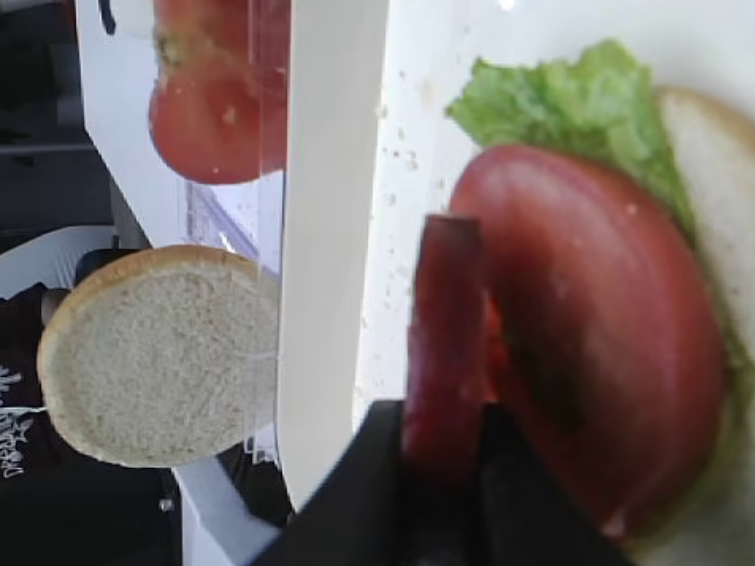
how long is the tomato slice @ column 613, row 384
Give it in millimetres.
About 58 mm.
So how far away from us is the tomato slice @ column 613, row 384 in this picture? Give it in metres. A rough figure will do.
Roughly 0.11 m.
